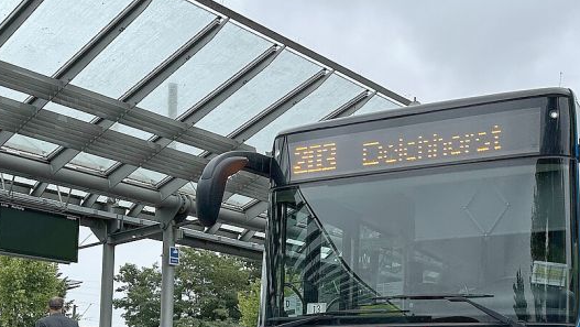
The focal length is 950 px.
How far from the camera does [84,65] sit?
13.2 meters

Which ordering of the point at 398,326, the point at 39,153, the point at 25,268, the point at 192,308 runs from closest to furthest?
the point at 398,326, the point at 39,153, the point at 25,268, the point at 192,308

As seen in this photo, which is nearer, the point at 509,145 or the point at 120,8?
the point at 509,145

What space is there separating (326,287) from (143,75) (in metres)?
7.20

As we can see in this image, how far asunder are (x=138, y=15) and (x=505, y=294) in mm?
7588

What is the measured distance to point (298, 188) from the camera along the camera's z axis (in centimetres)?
815

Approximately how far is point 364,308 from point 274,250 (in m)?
1.07

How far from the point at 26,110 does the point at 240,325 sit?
47418 mm

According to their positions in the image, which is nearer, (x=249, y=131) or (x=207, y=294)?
(x=249, y=131)

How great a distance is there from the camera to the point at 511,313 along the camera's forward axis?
6792 mm

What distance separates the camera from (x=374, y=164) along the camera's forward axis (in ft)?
25.9

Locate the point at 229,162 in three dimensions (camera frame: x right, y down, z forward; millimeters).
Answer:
(-483, -8, 7584)

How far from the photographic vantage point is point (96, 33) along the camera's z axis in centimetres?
1292

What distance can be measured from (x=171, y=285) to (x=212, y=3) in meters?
7.04

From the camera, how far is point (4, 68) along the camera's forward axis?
1268 cm

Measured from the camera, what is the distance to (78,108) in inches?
542

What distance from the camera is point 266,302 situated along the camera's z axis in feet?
25.9

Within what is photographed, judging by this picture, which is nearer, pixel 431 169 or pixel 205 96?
pixel 431 169

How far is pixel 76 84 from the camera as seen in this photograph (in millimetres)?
13635

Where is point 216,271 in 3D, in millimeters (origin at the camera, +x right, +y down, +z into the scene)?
(-4997, 7309, 64268)

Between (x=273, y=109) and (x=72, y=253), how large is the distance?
4.87m

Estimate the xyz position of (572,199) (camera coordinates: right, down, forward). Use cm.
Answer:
(212, 27, 716)

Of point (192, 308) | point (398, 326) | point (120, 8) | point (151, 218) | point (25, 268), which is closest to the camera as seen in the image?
point (398, 326)
